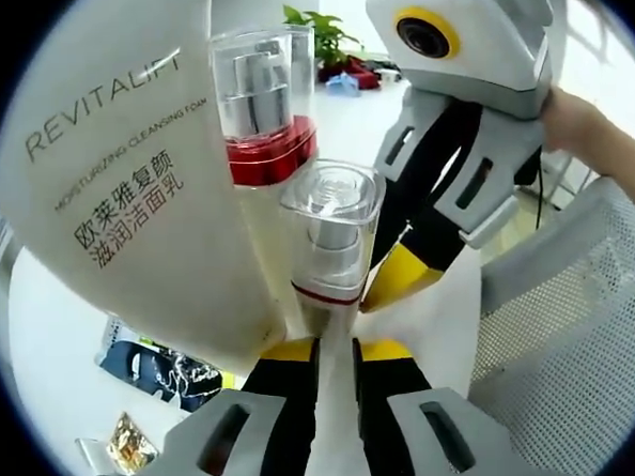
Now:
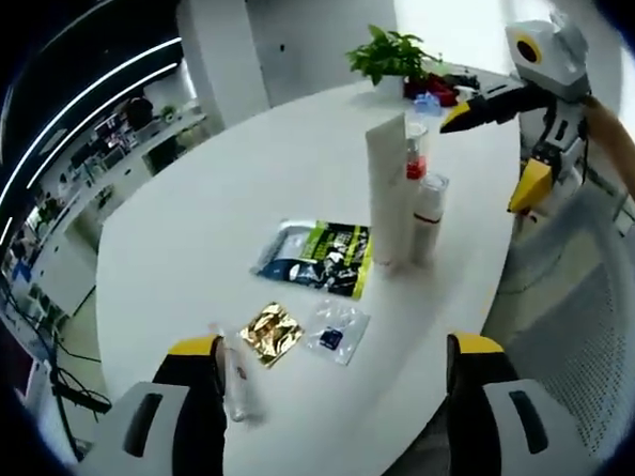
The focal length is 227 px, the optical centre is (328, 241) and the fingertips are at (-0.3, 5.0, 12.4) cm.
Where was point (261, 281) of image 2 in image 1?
[106, 378]
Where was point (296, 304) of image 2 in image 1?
[148, 421]
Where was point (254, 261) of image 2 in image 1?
[98, 345]
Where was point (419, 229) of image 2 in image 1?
[312, 306]
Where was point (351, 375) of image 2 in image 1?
out of view
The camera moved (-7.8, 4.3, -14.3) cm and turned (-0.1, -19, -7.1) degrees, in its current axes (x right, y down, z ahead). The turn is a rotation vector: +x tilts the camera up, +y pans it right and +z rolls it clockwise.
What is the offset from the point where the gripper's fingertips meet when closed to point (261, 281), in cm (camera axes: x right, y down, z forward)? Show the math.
Same point in image 1: (106, 378)
Lens distortion: too large to triangulate
Depth ≈ 30.2 cm
Right of the camera ≈ -9.3 cm
Down from the camera ≈ 5.6 cm
Offset = (right, down, depth) - fingertips = (-9.3, 5.6, 30.2) - (-0.3, 5.0, 12.4) = (-9.0, 0.6, 17.8) cm
Between the fingers? no
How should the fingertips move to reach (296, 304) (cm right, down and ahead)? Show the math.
Same point in image 1: (148, 421)
Lens distortion: too large to triangulate
Depth ≈ 27.1 cm
Right of the camera ≈ -4.0 cm
Down from the camera ≈ 7.8 cm
Offset = (right, down, depth) - fingertips = (-4.0, 7.8, 27.1) - (-0.3, 5.0, 12.4) = (-3.7, 2.8, 14.7) cm
Between the fingers? no
